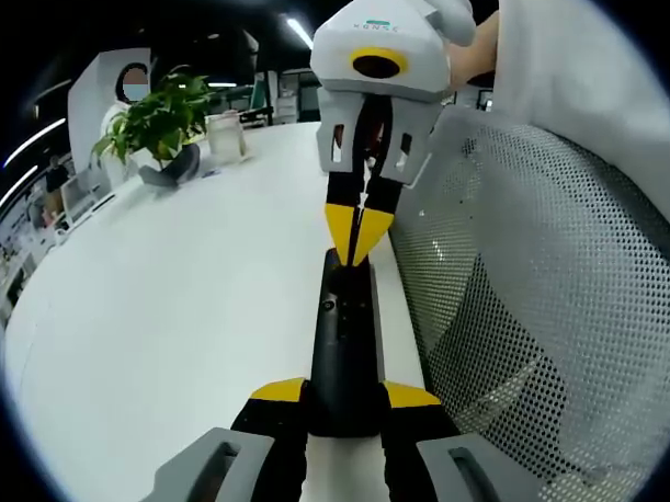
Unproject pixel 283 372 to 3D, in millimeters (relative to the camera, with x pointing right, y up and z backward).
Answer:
(-34, -75, -130)

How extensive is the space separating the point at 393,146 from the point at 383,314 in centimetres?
11.7

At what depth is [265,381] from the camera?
12.4cm

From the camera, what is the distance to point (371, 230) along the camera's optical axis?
6.05 inches

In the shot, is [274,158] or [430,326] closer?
[430,326]

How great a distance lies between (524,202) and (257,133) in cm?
127.7

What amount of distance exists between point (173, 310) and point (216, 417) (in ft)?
0.361

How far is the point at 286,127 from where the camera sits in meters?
1.195

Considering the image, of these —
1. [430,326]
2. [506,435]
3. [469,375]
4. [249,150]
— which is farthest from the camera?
[249,150]

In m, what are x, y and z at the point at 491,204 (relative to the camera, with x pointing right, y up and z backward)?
(0.130, 0.042, -0.161)

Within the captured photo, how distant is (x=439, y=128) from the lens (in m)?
0.223

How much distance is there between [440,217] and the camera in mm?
213

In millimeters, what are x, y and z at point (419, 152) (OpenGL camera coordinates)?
(50, 61, -126)

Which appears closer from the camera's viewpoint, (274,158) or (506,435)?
(506,435)

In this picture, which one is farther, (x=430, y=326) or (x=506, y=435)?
(x=430, y=326)

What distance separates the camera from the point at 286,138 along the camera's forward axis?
825mm

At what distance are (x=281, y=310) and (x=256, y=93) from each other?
6.020ft

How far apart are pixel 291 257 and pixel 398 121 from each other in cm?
15.5

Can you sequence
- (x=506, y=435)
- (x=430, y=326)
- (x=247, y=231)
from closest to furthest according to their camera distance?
(x=506, y=435) → (x=430, y=326) → (x=247, y=231)

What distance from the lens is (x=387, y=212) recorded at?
0.147 m

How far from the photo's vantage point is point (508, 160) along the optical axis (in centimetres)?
14.5

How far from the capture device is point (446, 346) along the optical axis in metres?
0.164
